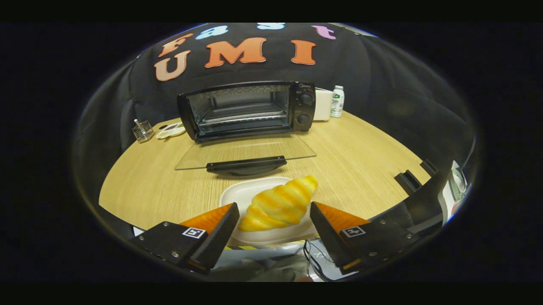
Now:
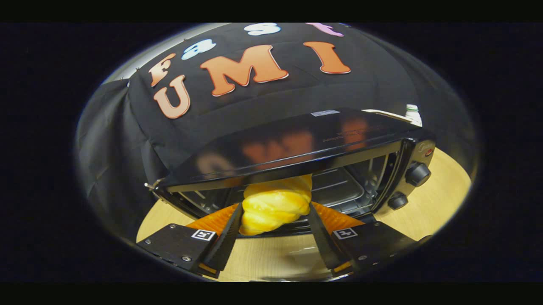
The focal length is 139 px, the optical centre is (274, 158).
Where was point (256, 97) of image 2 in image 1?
[236, 71]
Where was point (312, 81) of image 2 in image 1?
[281, 66]
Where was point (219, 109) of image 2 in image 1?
[203, 76]
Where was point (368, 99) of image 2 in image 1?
[323, 86]
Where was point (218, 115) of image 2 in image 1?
[202, 81]
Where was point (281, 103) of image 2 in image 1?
[254, 78]
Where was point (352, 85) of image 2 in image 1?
[312, 74]
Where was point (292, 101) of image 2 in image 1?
[262, 78]
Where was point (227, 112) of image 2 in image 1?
[210, 80]
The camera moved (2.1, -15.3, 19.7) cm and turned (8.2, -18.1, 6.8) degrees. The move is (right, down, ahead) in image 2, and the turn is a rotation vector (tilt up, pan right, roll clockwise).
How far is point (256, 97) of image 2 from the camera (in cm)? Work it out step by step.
Same point in image 1: (236, 71)
Lens distortion: too large to triangulate
Estimated depth ≈ 61.8 cm
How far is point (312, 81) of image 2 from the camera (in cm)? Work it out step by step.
Same point in image 1: (281, 66)
Lens distortion: too large to triangulate
Estimated depth ≈ 54.4 cm
